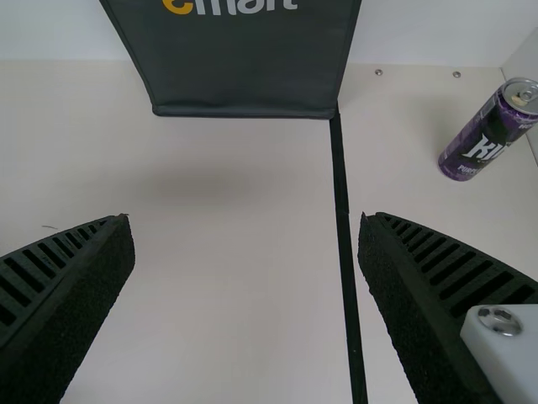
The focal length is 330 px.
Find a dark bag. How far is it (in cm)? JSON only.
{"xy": [212, 58], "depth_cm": 43.7}
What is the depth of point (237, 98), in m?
0.509
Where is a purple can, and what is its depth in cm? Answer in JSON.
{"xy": [508, 114], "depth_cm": 36.8}
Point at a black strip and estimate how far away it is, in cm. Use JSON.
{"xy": [357, 374], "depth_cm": 38.2}
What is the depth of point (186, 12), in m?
0.372
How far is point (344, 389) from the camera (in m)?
0.376
